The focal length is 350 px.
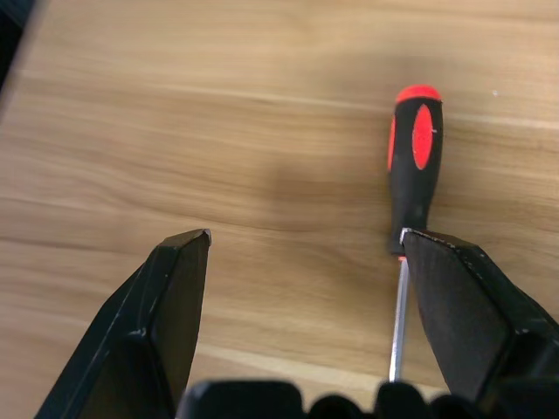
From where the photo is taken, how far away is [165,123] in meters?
0.199

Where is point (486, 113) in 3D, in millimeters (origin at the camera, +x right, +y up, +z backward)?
(110, 52, -181)

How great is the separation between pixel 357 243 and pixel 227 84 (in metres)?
0.117

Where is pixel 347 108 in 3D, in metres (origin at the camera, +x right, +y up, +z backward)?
(0.037, 0.057, -0.190)

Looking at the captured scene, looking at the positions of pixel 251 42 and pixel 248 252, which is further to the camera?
pixel 251 42

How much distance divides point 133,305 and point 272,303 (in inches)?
4.36

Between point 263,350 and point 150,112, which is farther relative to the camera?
point 150,112

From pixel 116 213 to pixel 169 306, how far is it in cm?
14.1

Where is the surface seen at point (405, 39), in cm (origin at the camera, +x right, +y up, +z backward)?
(7.2, 9.8, -19.5)

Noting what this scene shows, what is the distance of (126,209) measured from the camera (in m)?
0.191

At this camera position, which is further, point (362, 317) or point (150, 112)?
point (150, 112)

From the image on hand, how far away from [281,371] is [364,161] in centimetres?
11.2

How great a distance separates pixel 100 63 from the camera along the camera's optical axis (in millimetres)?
214

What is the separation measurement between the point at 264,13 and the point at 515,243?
18.8cm

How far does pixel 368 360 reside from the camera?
0.526 feet

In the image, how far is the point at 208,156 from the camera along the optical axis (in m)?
0.192

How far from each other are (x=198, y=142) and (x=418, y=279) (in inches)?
5.56

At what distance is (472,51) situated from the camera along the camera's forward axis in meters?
0.190

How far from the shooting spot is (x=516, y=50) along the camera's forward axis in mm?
188

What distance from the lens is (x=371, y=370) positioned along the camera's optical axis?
159 millimetres

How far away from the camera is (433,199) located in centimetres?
17.4
